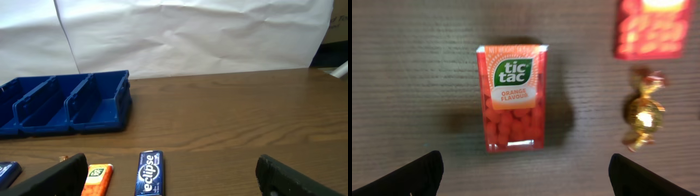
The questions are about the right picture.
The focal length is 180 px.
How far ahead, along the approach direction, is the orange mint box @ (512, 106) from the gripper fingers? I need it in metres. 0.016 metres
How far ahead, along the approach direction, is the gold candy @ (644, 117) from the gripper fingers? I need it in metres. 0.032 metres
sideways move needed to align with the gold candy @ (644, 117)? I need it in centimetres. right 7.8 centimetres
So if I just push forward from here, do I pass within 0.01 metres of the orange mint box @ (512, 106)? no
